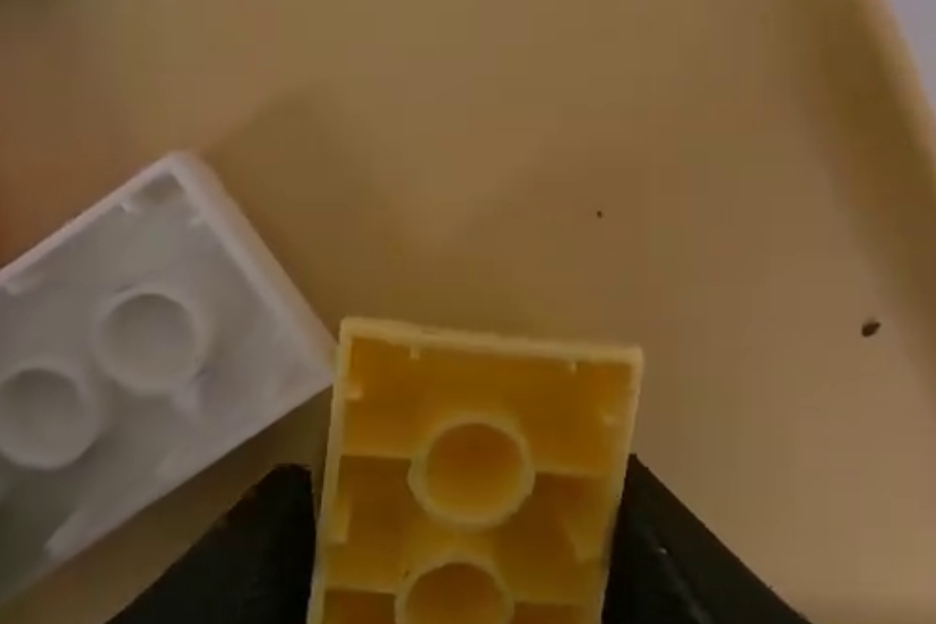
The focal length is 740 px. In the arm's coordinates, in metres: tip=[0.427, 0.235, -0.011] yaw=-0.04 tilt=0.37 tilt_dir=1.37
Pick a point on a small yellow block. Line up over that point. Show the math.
Small yellow block: at (479, 384)
Where the gripper would land: (456, 500)
Offset right in the image ~ 0.002 m
Offset up in the image ~ 0.019 m
Image right, in the arm's axes = (cos(yaw), sin(yaw)) = (cos(-0.04), sin(-0.04)) = (0.999, -0.040)
Image up, in the arm's axes = (-sin(yaw), cos(yaw)) = (0.040, 0.999)
Move = offset right * image right + offset up * image up = 0.002 * (0.999, -0.040) + 0.019 * (0.040, 0.999) = (0.003, 0.019) m
New position = tip + move = (0.427, 0.235) + (0.003, 0.019) = (0.430, 0.254) m
Distance to move = sqrt(0.003**2 + 0.019**2) = 0.019 m
Lined up already (within 0.02 m)? 0.019 < 0.02, so yes
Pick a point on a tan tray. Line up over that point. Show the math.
Tan tray: at (589, 55)
Where the gripper would land: (456, 500)
Offset right in the image ~ 0.018 m
Offset up in the image ~ 0.058 m
Image right, in the arm's axes = (cos(yaw), sin(yaw)) = (cos(-0.04), sin(-0.04)) = (0.999, -0.040)
Image up, in the arm's axes = (-sin(yaw), cos(yaw)) = (0.040, 0.999)
Move = offset right * image right + offset up * image up = 0.018 * (0.999, -0.040) + 0.058 * (0.040, 0.999) = (0.020, 0.057) m
New position = tip + move = (0.427, 0.235) + (0.020, 0.057) = (0.447, 0.292) m
Distance to move = sqrt(0.020**2 + 0.057**2) = 0.060 m
Lined up already (within 0.02 m)? 0.060 >= 0.02, so no
